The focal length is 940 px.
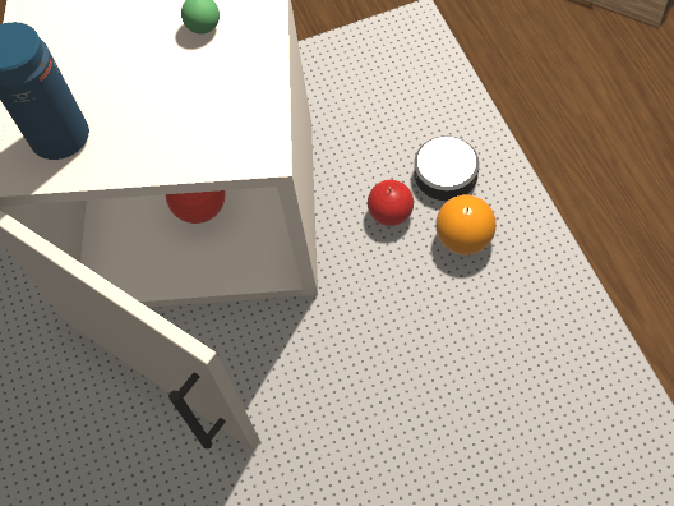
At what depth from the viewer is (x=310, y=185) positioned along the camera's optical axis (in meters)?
1.202

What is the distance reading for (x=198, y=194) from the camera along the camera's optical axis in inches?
46.21

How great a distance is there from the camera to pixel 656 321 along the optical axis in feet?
6.862

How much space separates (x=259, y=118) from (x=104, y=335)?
0.315m

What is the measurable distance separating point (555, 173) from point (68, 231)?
1.423 m

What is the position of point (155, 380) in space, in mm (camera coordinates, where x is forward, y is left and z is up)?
(1124, 212, -149)

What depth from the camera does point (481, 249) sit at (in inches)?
45.95

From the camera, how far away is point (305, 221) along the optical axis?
1.075m

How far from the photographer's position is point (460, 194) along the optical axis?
1.223 meters

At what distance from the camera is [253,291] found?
117.6cm

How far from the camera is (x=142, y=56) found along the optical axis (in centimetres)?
103.1

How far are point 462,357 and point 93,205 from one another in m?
0.517

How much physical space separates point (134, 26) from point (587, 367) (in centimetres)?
65.0

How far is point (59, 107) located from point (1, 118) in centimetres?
12.4

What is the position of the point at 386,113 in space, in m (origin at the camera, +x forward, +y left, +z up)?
(1.310, -0.068, 0.194)

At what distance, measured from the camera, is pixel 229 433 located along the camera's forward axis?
110.5 centimetres

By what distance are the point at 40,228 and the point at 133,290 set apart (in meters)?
0.153

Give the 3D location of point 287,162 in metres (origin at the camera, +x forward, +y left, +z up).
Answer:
(0.952, 0.049, 0.090)
